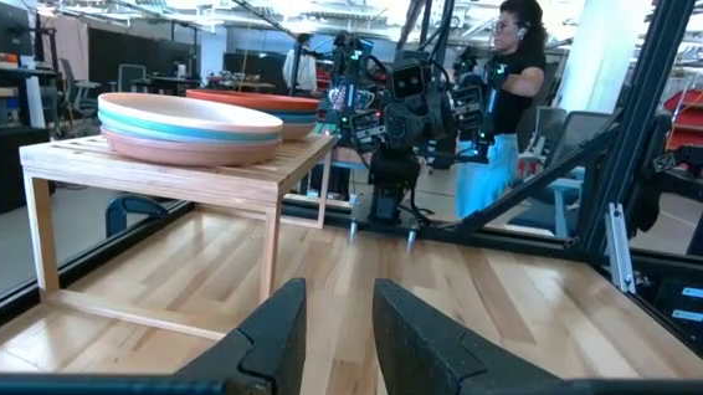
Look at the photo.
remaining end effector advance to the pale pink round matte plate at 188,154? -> 25.9cm
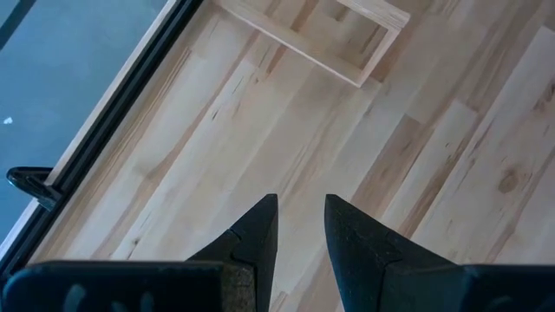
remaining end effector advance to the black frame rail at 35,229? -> 21.6cm
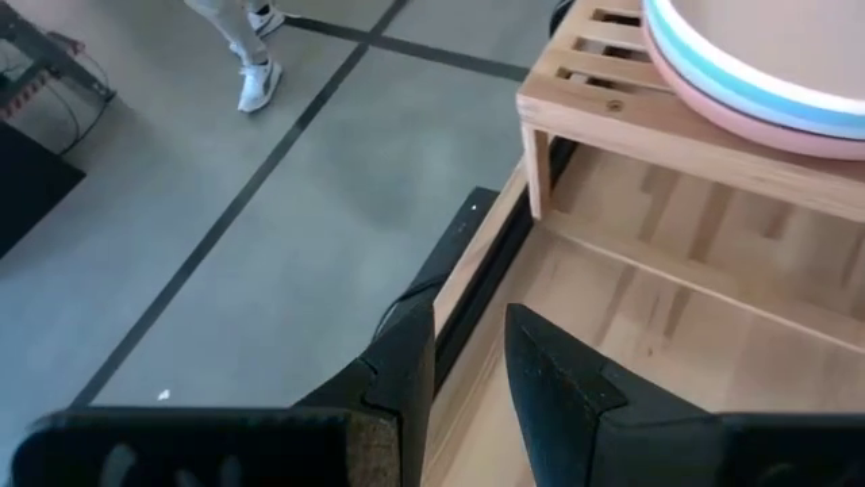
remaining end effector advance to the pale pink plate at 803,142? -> 9.5cm
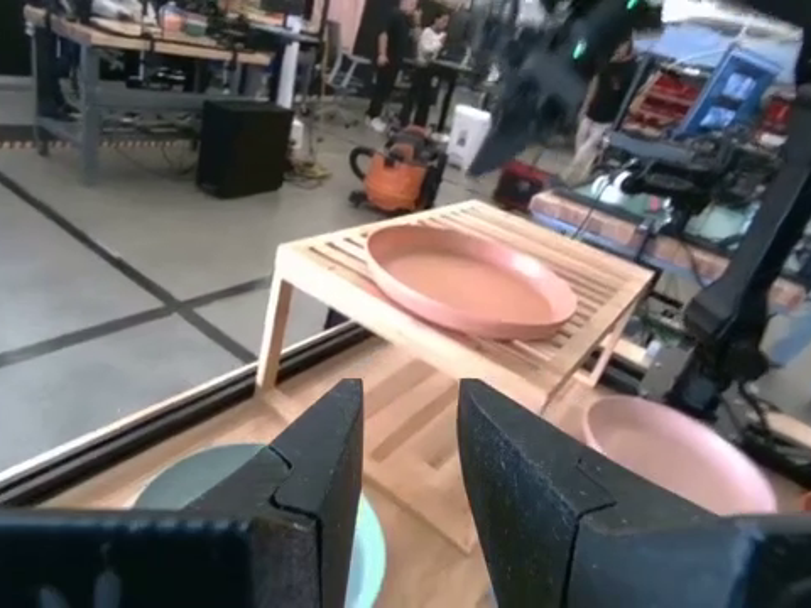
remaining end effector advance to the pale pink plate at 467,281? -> 37.8cm
